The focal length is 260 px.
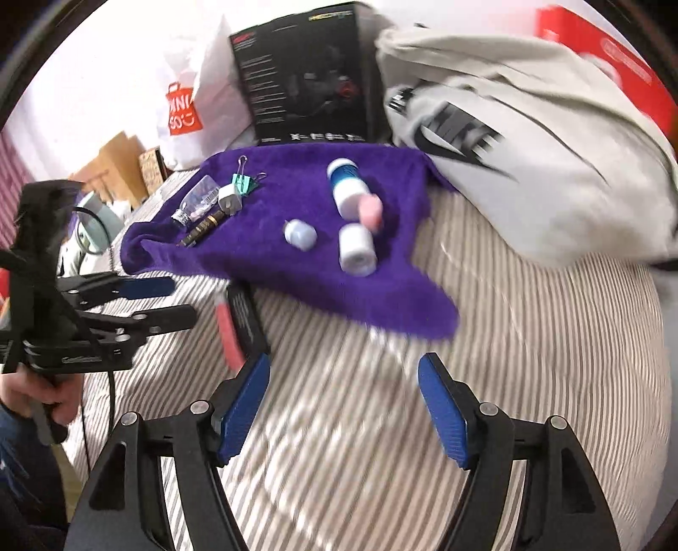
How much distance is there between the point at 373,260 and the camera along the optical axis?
0.21 metres

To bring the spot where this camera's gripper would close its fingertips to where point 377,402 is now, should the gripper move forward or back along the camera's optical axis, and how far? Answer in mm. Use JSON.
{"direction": "forward", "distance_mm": 35}

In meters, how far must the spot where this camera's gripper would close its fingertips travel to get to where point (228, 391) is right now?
0.06

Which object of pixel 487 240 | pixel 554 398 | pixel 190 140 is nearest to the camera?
pixel 554 398

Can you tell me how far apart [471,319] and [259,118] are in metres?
0.44

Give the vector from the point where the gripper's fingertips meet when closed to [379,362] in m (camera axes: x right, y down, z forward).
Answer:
(0.024, 0.016, 0.052)

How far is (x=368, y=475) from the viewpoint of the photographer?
0.447ft

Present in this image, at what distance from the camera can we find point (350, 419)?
0.524ft

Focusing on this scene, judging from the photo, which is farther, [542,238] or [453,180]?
[453,180]

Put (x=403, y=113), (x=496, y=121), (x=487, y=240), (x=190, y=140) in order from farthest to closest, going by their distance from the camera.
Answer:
(x=190, y=140)
(x=403, y=113)
(x=487, y=240)
(x=496, y=121)

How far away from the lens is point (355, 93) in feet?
0.95

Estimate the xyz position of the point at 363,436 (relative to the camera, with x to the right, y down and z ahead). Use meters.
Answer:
(0.012, 0.097, 0.152)

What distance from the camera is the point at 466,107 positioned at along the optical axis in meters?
0.19

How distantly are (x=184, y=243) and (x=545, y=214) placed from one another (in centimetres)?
37.1

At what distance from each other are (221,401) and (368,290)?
119 millimetres

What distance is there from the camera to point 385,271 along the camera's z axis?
7.03 inches

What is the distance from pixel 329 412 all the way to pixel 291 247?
15.7 centimetres

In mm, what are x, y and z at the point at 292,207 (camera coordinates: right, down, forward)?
(-60, -93, 286)

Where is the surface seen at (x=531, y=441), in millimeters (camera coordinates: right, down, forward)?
(60, 50, 57)

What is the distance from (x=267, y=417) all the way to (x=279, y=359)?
0.152ft

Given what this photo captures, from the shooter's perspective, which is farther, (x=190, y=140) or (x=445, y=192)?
(x=190, y=140)

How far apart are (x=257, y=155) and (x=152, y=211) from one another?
23.2 cm

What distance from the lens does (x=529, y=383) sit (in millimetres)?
150

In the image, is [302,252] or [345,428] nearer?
[345,428]

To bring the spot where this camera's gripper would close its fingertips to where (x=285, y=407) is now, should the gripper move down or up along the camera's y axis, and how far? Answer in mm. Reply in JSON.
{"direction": "down", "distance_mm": 48}

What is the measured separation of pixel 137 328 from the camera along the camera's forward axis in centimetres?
12.7

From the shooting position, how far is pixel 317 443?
15.2 centimetres
